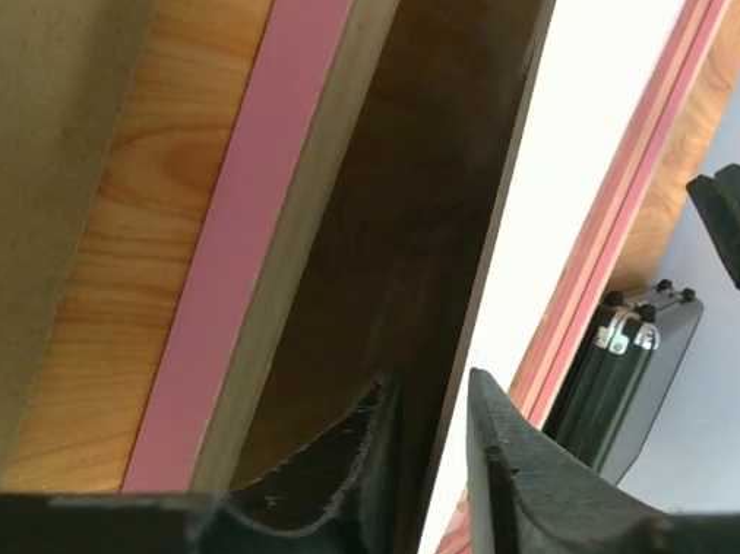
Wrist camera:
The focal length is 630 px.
How far does the hand need to go straight ahead to be even with the black case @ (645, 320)? Use centimeters.
20.7 cm
For alignment with the black case, would you move the gripper left or right?
right
